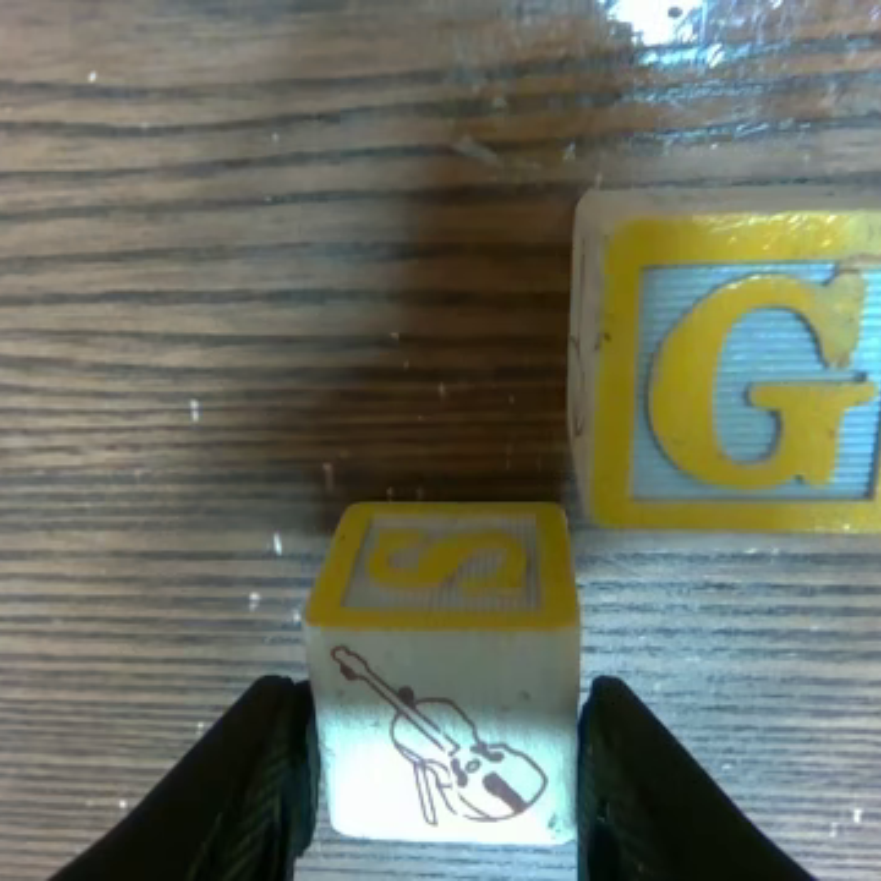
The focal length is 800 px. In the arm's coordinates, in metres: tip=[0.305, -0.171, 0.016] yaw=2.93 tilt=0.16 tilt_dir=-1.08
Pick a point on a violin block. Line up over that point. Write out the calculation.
Violin block: at (444, 627)
Spot straight below the gripper: (414, 723)
Offset right in the image ≈ 0.004 m
Offset up in the image ≈ 0.016 m
Image right, in the arm's axes = (cos(yaw), sin(yaw)) = (cos(2.93), sin(2.93)) = (-0.978, 0.210)
Image up, in the arm's axes = (-sin(yaw), cos(yaw)) = (-0.210, -0.978)
Move = offset right * image right + offset up * image up = 0.004 * (-0.978, 0.210) + 0.016 * (-0.210, -0.978) = (-0.007, -0.015) m
New position = tip + move = (0.305, -0.171) + (-0.007, -0.015) = (0.298, -0.186) m
Length of the move = sqrt((-0.007)^2 + (-0.015)^2) = 0.017 m
Lined up before the move (within 0.02 m)? 0.017 < 0.02, so yes
